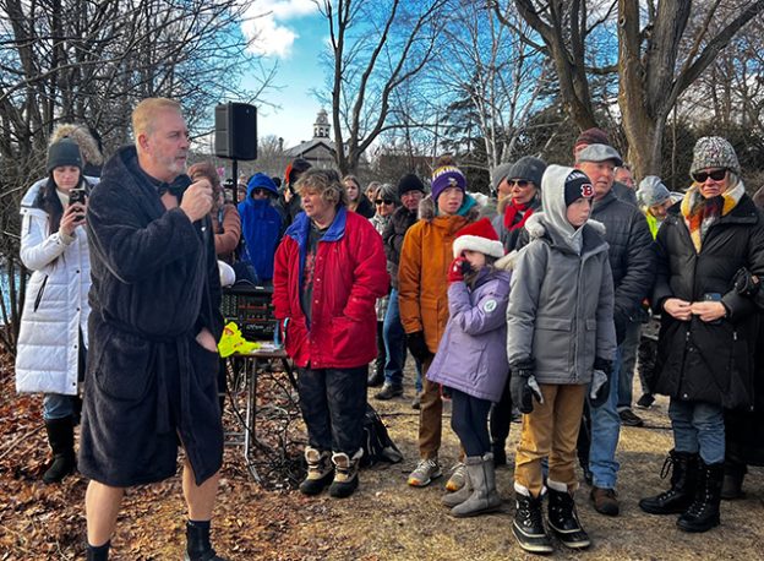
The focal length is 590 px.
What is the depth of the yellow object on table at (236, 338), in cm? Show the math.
Endpoints: (217, 345), (260, 345)
Real span ≈ 28.7 cm
Span in pixels = 260 − 217 = 43 px
Depth = focal length × real span ÷ span in pixels = 590 × 28.7 ÷ 43 = 393.8 cm
